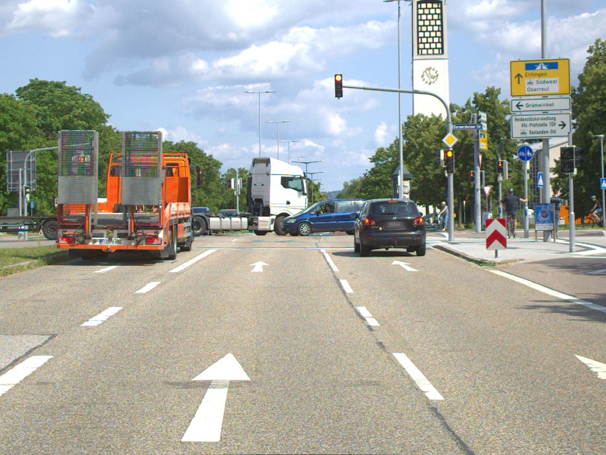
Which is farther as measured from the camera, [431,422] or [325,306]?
[325,306]

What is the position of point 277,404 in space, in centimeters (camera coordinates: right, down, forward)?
(-20, 133, 984)

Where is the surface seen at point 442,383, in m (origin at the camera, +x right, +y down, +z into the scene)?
(1.19, 1.33, 11.13)

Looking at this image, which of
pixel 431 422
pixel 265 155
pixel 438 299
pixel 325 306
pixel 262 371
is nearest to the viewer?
pixel 431 422

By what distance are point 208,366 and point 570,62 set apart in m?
32.3

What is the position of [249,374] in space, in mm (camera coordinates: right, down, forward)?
(-481, 1306, 11620)

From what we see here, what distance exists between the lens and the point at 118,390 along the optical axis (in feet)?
35.3

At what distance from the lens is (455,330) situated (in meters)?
15.8

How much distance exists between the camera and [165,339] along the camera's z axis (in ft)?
47.5

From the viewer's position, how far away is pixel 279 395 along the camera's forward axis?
10466mm

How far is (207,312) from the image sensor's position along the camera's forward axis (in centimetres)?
1798

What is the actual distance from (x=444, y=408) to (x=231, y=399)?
165cm

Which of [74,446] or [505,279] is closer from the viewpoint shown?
[74,446]

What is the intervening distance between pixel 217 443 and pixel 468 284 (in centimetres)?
1627

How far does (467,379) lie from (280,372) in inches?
68.1

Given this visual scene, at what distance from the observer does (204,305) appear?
19257 millimetres

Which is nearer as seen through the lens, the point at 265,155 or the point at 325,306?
the point at 325,306

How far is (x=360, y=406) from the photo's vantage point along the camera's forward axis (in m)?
9.86

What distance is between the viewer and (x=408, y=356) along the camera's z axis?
1310 centimetres

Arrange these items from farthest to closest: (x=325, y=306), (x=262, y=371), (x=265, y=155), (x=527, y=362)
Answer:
(x=265, y=155)
(x=325, y=306)
(x=527, y=362)
(x=262, y=371)

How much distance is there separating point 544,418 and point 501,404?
658 mm

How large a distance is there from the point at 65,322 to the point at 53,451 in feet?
28.1

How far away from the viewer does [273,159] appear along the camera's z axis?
66.0m
